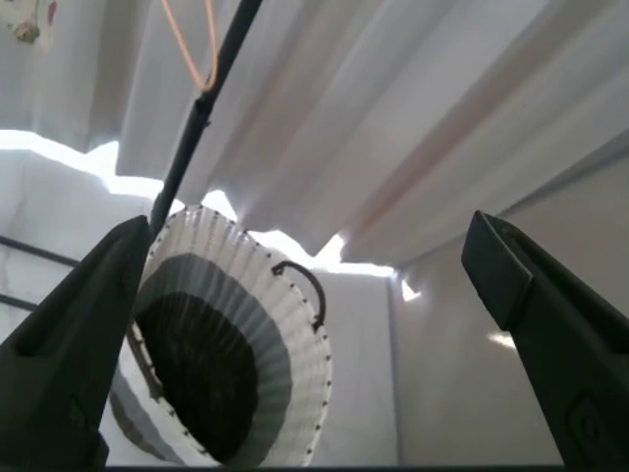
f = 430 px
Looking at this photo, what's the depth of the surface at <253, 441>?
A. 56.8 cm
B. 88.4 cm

B

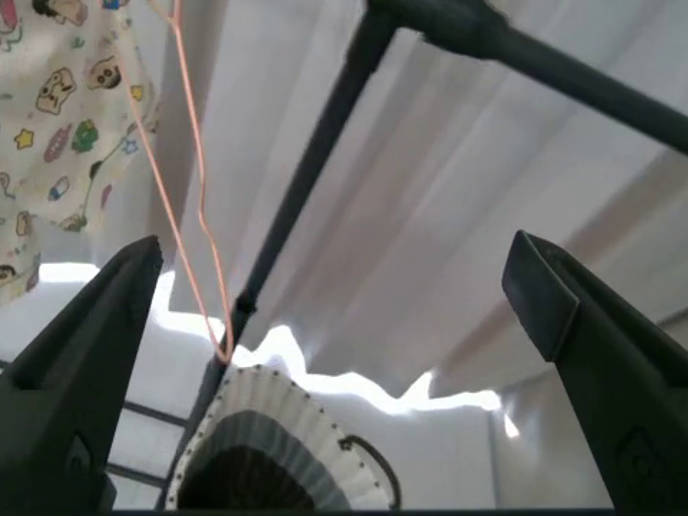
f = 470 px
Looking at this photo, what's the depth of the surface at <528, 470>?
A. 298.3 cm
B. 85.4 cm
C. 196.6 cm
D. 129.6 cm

D

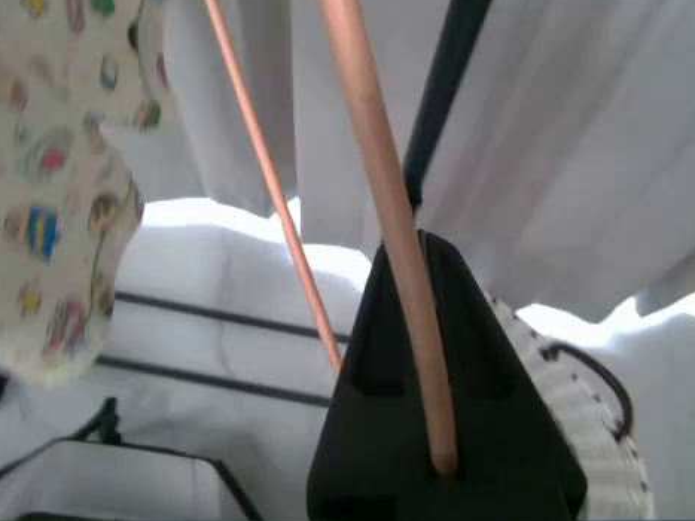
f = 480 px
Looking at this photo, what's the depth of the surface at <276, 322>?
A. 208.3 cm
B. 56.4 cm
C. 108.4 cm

C

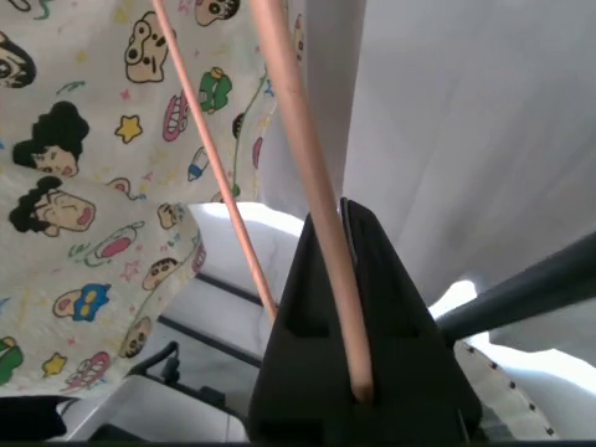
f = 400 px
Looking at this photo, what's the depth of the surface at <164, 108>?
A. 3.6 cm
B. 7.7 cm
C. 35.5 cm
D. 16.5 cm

C

